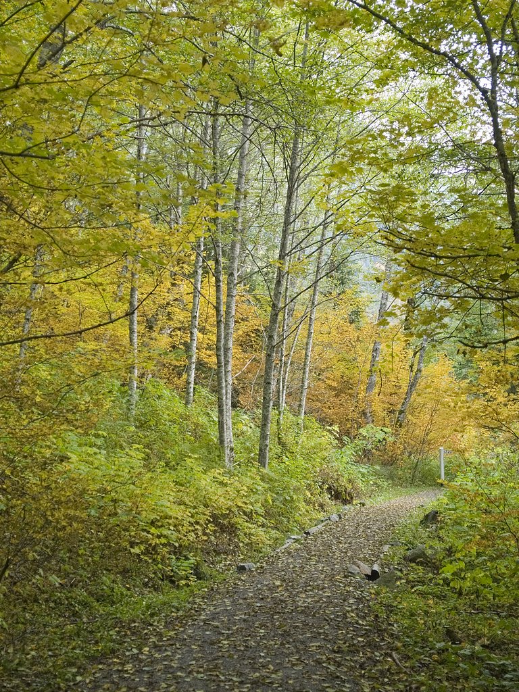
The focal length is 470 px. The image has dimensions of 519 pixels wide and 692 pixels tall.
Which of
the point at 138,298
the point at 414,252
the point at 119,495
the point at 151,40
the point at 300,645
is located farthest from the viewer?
the point at 138,298

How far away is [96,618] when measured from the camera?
14.2 ft

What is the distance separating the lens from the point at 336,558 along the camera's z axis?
7121mm

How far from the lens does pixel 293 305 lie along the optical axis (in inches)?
734

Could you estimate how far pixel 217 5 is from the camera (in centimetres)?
272

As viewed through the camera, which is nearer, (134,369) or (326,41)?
(134,369)

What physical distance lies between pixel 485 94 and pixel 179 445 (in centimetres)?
704

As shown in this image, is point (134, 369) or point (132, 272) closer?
point (134, 369)

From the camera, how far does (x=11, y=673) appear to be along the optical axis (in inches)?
131

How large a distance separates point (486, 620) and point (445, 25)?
17.3 ft

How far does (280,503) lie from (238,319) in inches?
376

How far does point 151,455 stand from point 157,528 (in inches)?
94.8

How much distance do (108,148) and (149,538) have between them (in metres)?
4.06

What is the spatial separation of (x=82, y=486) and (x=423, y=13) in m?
5.21

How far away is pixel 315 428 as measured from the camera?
14.8 metres

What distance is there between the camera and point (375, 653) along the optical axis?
13.2ft

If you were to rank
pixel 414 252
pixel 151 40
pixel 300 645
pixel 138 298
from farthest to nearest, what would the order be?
pixel 138 298 → pixel 300 645 → pixel 414 252 → pixel 151 40

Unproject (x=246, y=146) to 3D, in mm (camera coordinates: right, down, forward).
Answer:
(-297, -4494, 10656)

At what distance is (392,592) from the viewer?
216 inches

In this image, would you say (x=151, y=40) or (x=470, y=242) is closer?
(x=151, y=40)

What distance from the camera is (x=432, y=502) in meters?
12.1

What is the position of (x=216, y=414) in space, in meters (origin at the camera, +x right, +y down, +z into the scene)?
(-1.09, 1.75, 12.07)

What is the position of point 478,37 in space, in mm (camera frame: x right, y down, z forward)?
(1901, -2674, 4105)
